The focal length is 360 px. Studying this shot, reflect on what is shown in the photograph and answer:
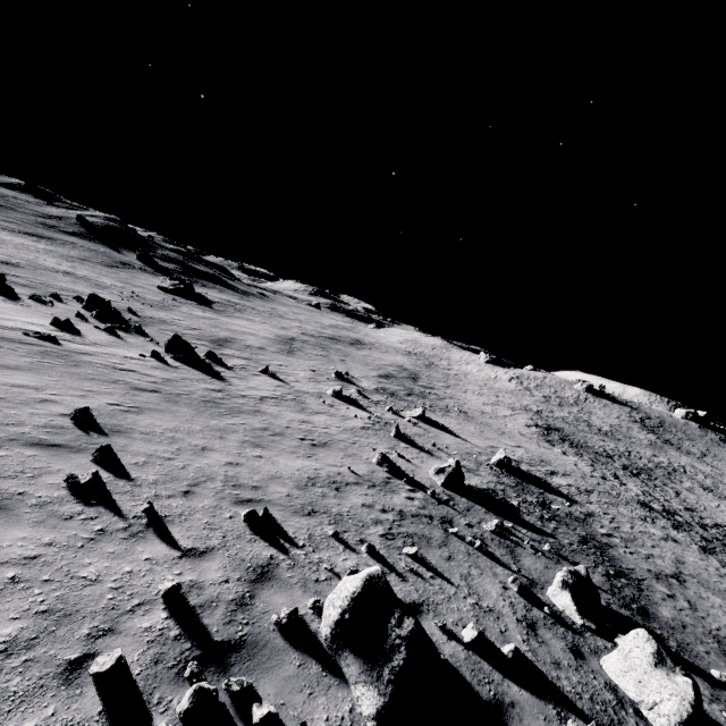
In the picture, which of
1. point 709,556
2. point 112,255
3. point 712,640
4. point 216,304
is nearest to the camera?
point 712,640

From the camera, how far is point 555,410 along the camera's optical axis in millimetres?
59188

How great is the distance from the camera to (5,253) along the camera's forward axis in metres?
38.2

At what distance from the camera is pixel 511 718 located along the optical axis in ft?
17.9

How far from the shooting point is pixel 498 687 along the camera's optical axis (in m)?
5.94

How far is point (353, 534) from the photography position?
885 centimetres

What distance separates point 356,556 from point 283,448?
5.87 meters

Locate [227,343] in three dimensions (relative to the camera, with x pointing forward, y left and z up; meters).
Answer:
(32.91, 12.29, 1.80)

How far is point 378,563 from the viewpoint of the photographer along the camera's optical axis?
8031 mm

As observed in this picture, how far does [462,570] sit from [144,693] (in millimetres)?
7773

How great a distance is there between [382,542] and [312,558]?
248 cm

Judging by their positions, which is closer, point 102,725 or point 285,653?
point 102,725

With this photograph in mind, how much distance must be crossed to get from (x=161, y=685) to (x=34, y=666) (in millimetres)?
1195

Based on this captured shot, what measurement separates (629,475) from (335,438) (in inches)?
1353

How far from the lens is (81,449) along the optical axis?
776 centimetres

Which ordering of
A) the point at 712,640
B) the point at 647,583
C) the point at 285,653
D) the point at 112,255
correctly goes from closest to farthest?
the point at 285,653 < the point at 712,640 < the point at 647,583 < the point at 112,255

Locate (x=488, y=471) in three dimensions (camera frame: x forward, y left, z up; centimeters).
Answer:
(2072, -715, -618)

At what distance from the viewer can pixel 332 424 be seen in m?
18.7

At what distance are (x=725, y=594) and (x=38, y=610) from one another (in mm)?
23270

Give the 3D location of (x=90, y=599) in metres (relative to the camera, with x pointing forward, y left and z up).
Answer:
(4.43, 3.33, -2.89)

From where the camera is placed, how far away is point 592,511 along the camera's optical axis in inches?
803

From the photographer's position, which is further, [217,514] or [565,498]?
[565,498]

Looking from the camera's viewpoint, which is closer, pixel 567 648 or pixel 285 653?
pixel 285 653
